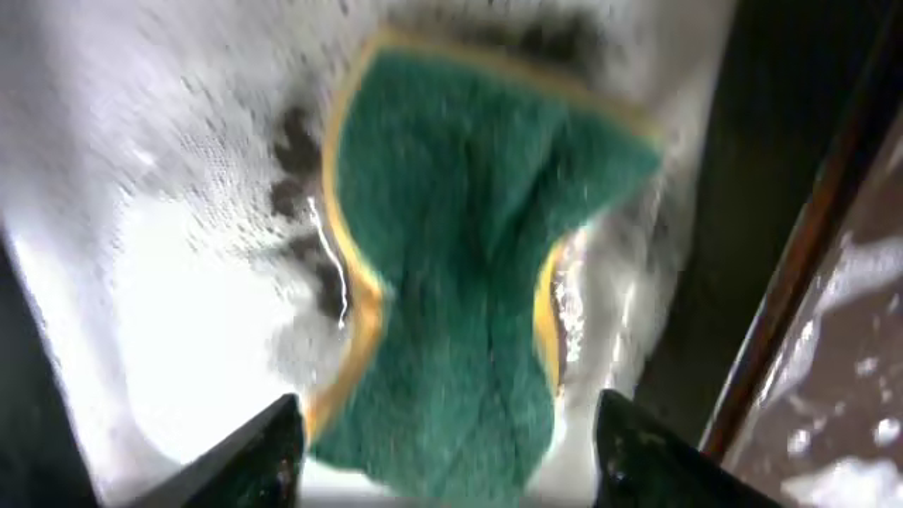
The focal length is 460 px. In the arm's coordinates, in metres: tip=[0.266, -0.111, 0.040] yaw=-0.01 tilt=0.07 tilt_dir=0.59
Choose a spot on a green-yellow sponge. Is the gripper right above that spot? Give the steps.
Green-yellow sponge: at (466, 268)
Spot straight below the gripper: (446, 361)
Gap right in the picture ≈ 0.005 m
Gap up in the picture ≈ 0.024 m
Picture right, in the arm's axes = (cos(yaw), sin(yaw)) = (cos(-0.01), sin(-0.01)) = (1.000, -0.010)
Picture up, in the arm's axes = (-sin(yaw), cos(yaw)) = (0.010, 1.000)
Move = gap right × picture right + gap up × picture up = 0.005 × (1.000, -0.010) + 0.024 × (0.010, 1.000) = (0.005, 0.024) m
Target = tip + move = (0.266, -0.111) + (0.005, 0.024) = (0.271, -0.087) m
Length of the move = √(0.005² + 0.024²) = 0.025 m
Lined up (within 0.02 m)? 0.025 ≥ 0.02, so no
